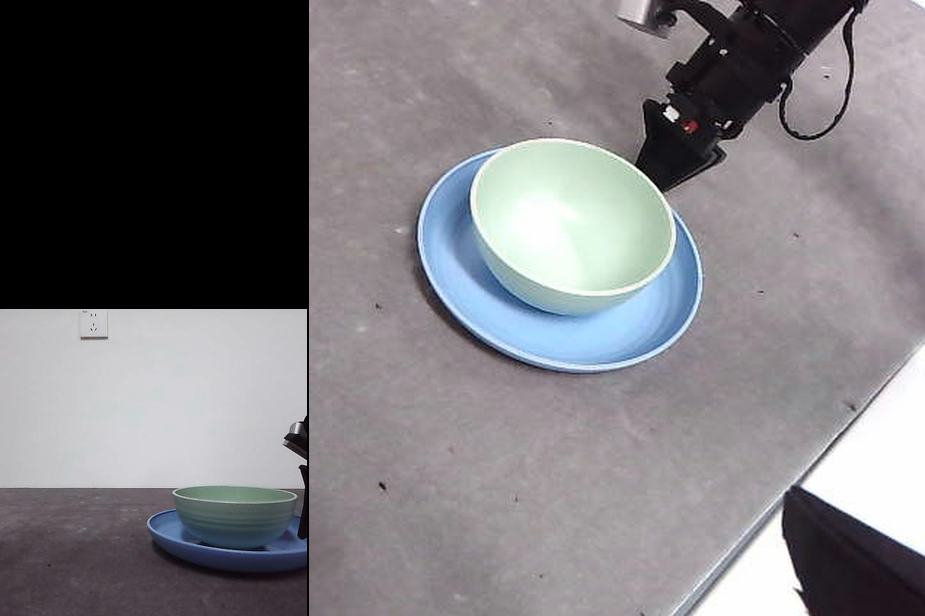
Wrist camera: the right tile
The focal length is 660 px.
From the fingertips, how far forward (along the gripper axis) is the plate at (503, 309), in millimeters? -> 313
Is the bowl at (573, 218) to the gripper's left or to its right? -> right
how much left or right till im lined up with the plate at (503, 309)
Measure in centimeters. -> left: 2.6
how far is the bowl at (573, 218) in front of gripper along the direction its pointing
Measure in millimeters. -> 382
